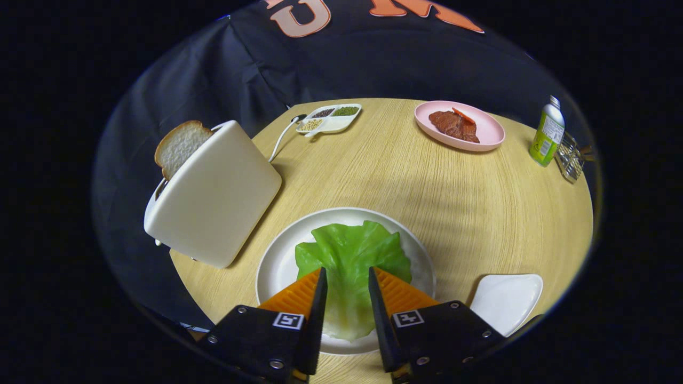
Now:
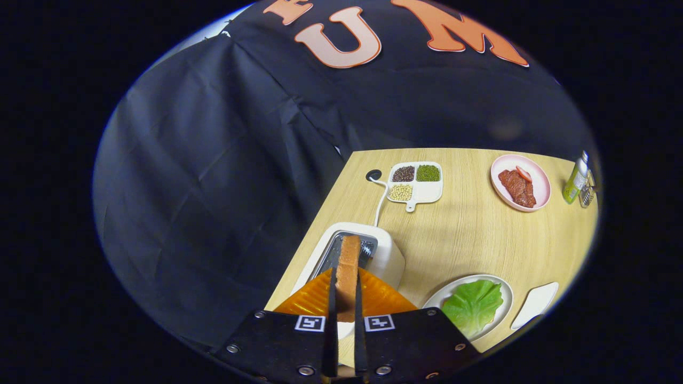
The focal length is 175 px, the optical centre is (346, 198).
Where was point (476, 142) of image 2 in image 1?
[421, 98]
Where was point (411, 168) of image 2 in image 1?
[332, 109]
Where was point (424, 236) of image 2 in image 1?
[315, 162]
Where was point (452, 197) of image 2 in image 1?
[363, 129]
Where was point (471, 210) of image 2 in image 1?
[381, 140]
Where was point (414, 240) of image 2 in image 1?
[303, 166]
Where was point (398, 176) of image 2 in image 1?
[317, 115]
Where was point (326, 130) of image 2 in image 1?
[280, 90]
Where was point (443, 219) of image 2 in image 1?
[343, 148]
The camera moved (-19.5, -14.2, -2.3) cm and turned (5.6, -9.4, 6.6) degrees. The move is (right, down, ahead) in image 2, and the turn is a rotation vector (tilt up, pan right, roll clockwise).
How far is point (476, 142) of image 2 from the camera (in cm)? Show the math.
In image 1: (421, 98)
Lens distortion: too large to triangulate
Depth by eye ≈ 48.6 cm
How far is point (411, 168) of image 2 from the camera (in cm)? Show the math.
In image 1: (332, 109)
Lens distortion: too large to triangulate
Depth by eye ≈ 50.1 cm
